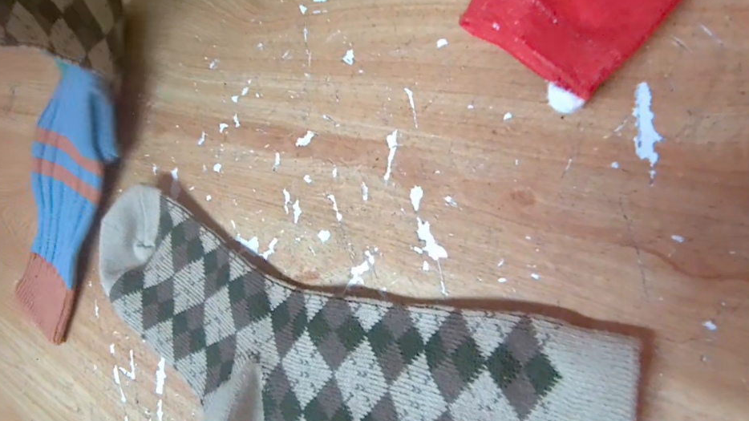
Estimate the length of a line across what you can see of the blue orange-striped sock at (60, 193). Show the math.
True size ≈ 17.9 cm
Edges: (26, 313), (96, 73)
Apparent size = sqrt((96 - 26)^2 + (313 - 73)^2) = 250 px
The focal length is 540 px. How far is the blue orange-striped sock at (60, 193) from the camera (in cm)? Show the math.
Depth = focal length * true size / apparent size = 540 * 17.9 / 250 = 38.7 cm
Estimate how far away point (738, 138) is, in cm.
17.8
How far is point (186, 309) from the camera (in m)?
0.30
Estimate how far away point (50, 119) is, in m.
0.39
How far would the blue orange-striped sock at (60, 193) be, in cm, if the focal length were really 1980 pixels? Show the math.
Depth = focal length * true size / apparent size = 1980 * 17.9 / 250 = 141.8 cm
